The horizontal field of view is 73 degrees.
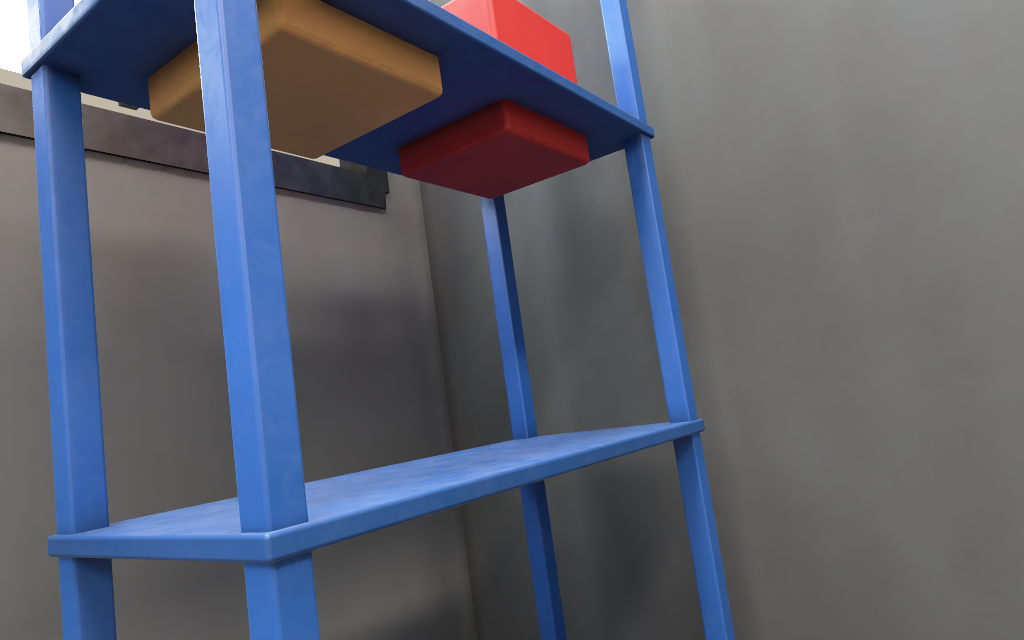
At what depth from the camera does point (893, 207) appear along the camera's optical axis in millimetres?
1346

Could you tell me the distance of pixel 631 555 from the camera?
65.38 inches

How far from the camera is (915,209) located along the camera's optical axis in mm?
1324

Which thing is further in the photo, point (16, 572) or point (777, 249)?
point (777, 249)

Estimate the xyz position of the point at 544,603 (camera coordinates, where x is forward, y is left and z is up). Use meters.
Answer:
(1.540, -0.072, -0.629)

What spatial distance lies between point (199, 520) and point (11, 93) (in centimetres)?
94.8

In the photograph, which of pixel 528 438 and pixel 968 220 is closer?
pixel 968 220

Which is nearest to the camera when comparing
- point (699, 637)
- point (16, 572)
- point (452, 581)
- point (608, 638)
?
point (16, 572)

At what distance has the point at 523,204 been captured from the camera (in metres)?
1.87

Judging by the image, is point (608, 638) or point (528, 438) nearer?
point (528, 438)

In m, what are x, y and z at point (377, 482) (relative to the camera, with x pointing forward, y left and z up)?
(0.945, 0.183, -0.221)

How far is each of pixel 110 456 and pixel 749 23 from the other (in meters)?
1.56

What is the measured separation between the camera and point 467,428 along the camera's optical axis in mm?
1967

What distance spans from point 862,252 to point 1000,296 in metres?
0.24

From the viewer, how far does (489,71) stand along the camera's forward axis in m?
1.07

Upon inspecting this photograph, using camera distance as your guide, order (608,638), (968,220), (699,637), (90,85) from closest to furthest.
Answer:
(90,85)
(968,220)
(699,637)
(608,638)

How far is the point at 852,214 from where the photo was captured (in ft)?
4.56

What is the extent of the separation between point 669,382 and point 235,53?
995 mm

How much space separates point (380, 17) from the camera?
0.89 m

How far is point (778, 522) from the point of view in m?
1.46

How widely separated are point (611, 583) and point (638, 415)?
0.42 meters

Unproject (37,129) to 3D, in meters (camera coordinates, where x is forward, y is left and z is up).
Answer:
(0.895, 0.612, 0.246)

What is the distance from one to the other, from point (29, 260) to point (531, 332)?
1.10 meters
